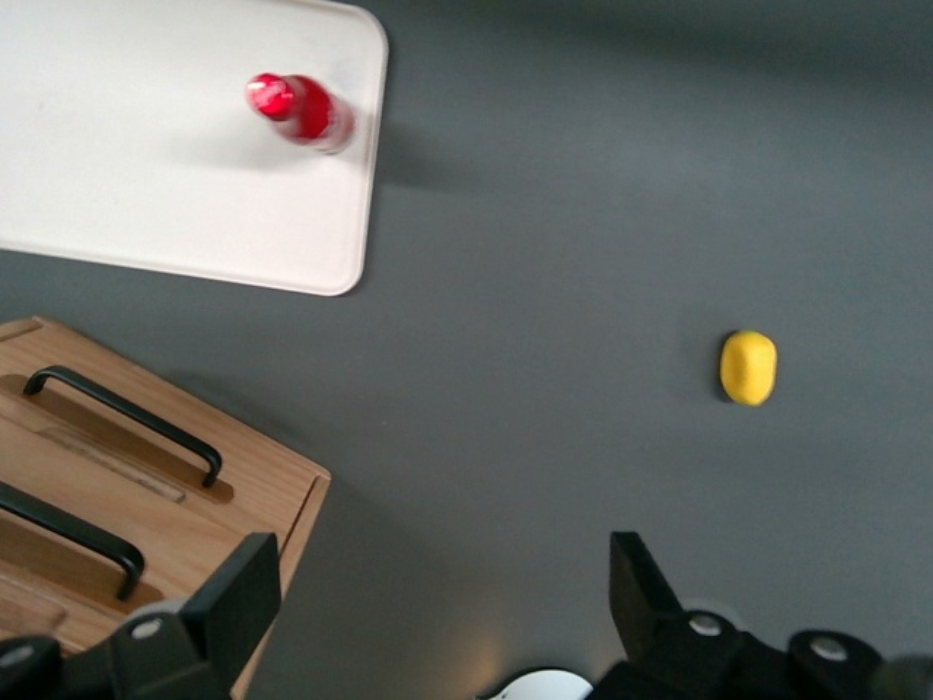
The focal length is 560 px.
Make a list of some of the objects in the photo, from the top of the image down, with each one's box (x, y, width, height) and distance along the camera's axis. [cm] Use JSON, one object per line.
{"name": "white tray", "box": [0, 0, 388, 295], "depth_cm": 52.5}
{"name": "red bottle", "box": [246, 73, 108, 80], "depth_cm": 38.4}
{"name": "wooden drawer box", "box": [0, 318, 329, 334], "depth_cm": 42.8}
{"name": "yellow lemon", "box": [720, 330, 57, 77], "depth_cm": 58.2}

